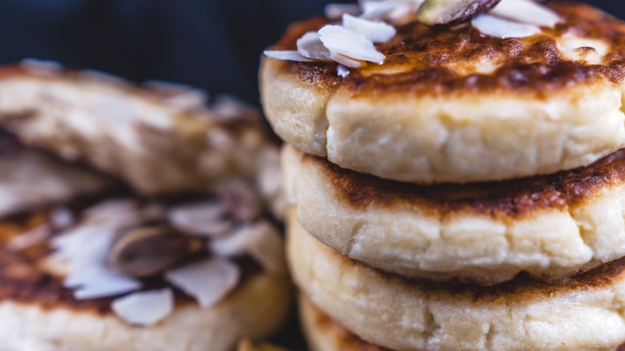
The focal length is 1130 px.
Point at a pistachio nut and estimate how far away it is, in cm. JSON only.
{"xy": [152, 250], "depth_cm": 23.4}
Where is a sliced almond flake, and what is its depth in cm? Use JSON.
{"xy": [205, 280], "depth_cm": 23.4}
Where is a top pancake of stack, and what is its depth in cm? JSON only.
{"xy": [470, 96], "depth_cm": 18.1}
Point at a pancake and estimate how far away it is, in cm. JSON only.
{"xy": [492, 214], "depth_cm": 18.5}
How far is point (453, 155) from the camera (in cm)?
18.1
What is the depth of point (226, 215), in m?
0.262
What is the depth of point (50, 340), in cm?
22.1
